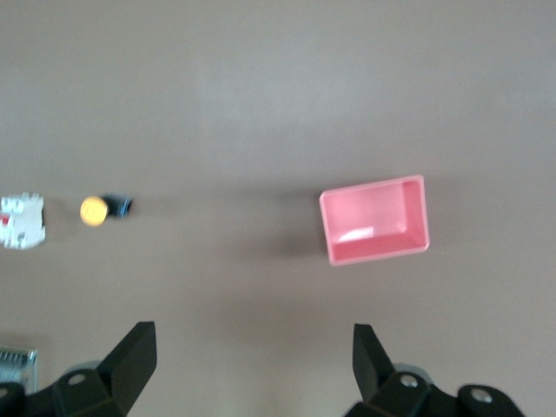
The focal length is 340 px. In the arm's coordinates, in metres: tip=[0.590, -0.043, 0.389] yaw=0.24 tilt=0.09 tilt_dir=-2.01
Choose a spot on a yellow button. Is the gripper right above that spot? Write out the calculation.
Yellow button: at (93, 212)
Where the gripper would land: (284, 202)
Offset right in the image: about -0.276 m
Offset up in the image: about -0.001 m
Image right, in the arm's axes = (cos(yaw), sin(yaw)) = (cos(0.24), sin(0.24)) = (0.971, 0.238)
Image up, in the arm's axes = (-sin(yaw), cos(yaw)) = (-0.238, 0.971)
Move = offset right * image right + offset up * image up = -0.276 * (0.971, 0.238) + (-0.001) * (-0.238, 0.971) = (-0.268, -0.067) m
New position = tip + move = (0.590, -0.043) + (-0.268, -0.067) = (0.322, -0.110) m
Length of the move = sqrt((-0.268)^2 + (-0.067)^2) = 0.276 m
Lined up (within 0.02 m)? 0.276 >= 0.02, so no
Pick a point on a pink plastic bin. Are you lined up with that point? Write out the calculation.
Pink plastic bin: at (375, 221)
Where the gripper would land: (284, 202)
Offset right in the image: about 0.148 m
Offset up in the image: about -0.030 m
Image right, in the arm's axes = (cos(yaw), sin(yaw)) = (cos(0.24), sin(0.24)) = (0.971, 0.238)
Image up, in the arm's axes = (-sin(yaw), cos(yaw)) = (-0.238, 0.971)
Move = offset right * image right + offset up * image up = 0.148 * (0.971, 0.238) + (-0.030) * (-0.238, 0.971) = (0.151, 0.006) m
New position = tip + move = (0.590, -0.043) + (0.151, 0.006) = (0.741, -0.037) m
Length of the move = sqrt(0.151^2 + 0.006^2) = 0.151 m
Lined up (within 0.02 m)? 0.151 >= 0.02, so no
